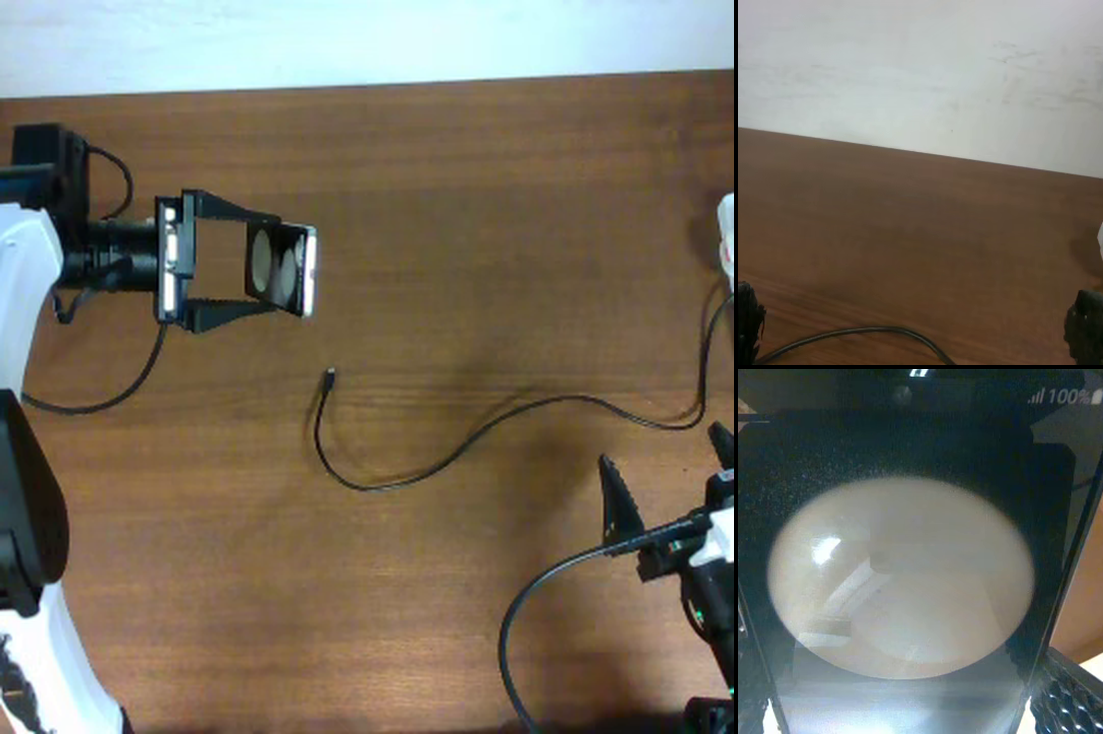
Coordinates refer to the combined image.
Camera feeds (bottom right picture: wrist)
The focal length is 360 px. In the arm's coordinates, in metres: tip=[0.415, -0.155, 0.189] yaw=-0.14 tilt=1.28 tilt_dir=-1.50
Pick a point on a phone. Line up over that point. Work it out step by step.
Phone: at (905, 559)
Going straight down, the gripper lands at: (901, 663)
Gap right in the image ≈ 0.018 m
Gap up in the image ≈ 0.021 m
Image right, in the arm's axes = (cos(yaw), sin(yaw)) = (cos(-0.14), sin(-0.14)) = (0.990, -0.140)
Image up, in the arm's axes = (-sin(yaw), cos(yaw)) = (0.140, 0.990)
Move = gap right · image right + gap up · image up = 0.018 · (0.990, -0.140) + 0.021 · (0.140, 0.990) = (0.021, 0.018) m
Target = tip + move = (0.415, -0.155) + (0.021, 0.018) = (0.436, -0.137) m
Distance to move = √(0.021² + 0.018²) = 0.028 m
Lined up to begin with (within 0.02 m)? 0.028 ≥ 0.02, so no
